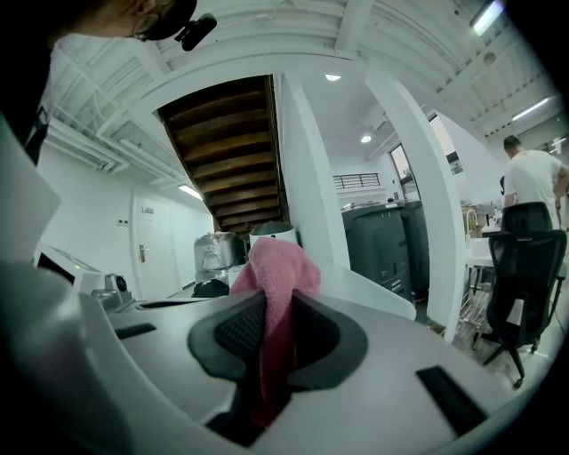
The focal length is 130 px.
Camera distance of the point at (239, 251)? Answer: 1.73m
Checking: how far is the point at (235, 187) from my camera right now? Answer: 2.05m
Along the viewing direction, how far away is the point at (345, 148)? Answer: 5.57m
Need the closer of the point at (162, 233) and the point at (273, 121) to the camera. Answer: the point at (273, 121)
